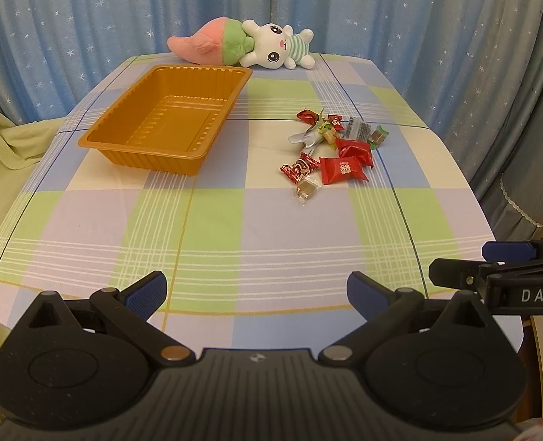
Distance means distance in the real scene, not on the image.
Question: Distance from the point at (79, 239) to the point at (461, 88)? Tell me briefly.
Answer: Around 137.6 centimetres, point to point.

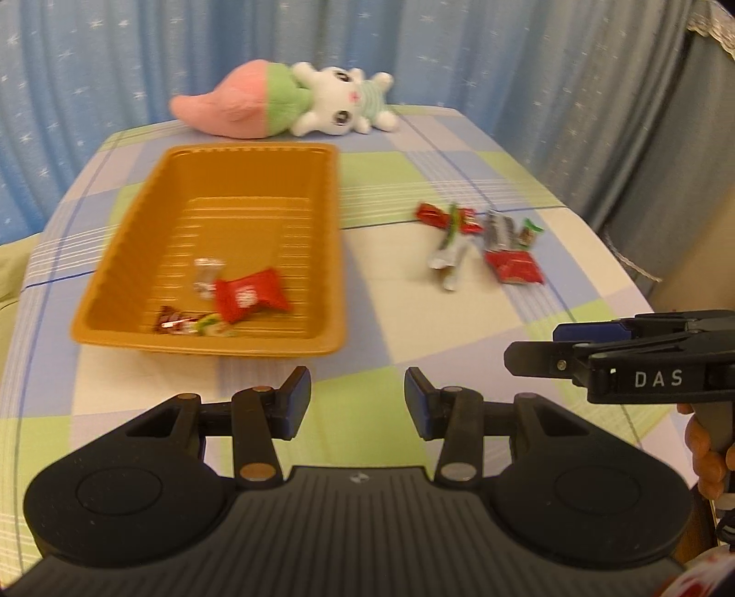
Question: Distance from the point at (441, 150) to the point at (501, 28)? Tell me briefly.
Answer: Around 51.9 centimetres, point to point.

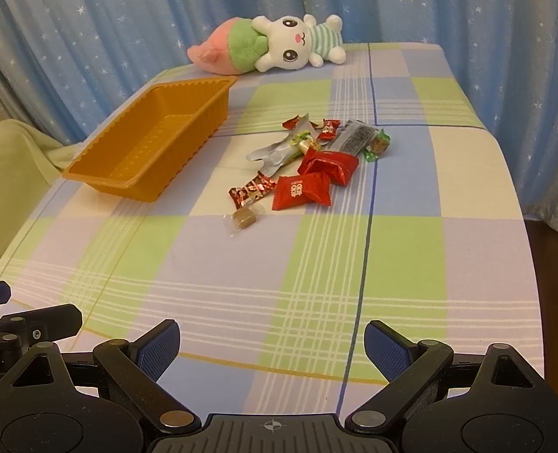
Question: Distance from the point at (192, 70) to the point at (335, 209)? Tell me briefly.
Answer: Around 68.3 centimetres, point to point.

